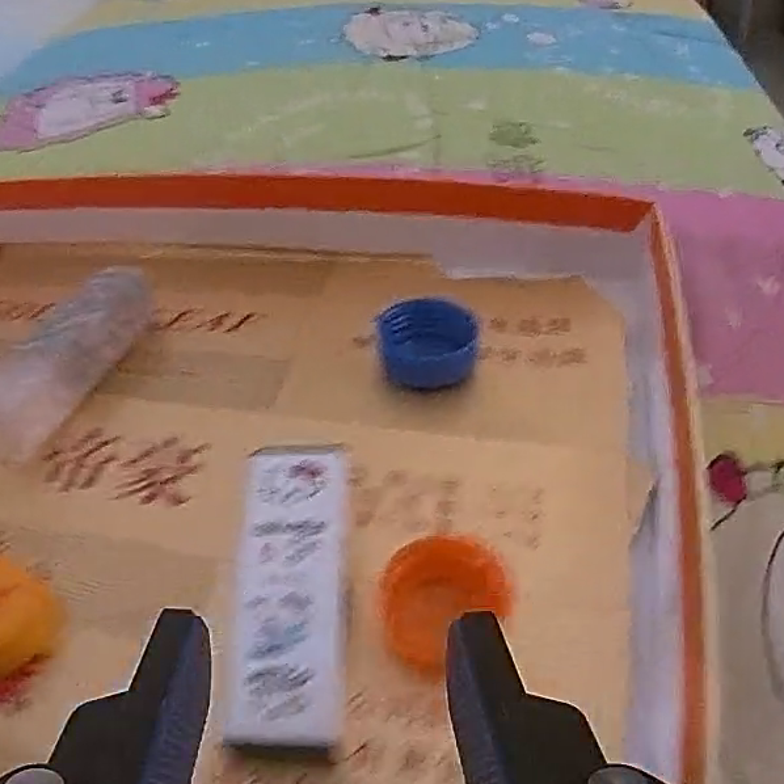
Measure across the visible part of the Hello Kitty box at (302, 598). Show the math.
Physical size ≈ 2.6 cm
Endpoints: (232, 594), (347, 602)
Size in the image = √((347 - 232)² + (602 - 594)²) = 115 px
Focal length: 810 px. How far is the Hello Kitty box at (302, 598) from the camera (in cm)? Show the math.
Depth = focal length × physical size / size in the image = 810 × 2.6 / 115 = 18.3 cm
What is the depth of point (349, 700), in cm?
17.2
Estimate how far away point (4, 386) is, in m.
0.219
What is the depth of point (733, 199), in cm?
30.5
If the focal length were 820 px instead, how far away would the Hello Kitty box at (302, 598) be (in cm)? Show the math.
Depth = focal length × physical size / size in the image = 820 × 2.6 / 115 = 18.5 cm
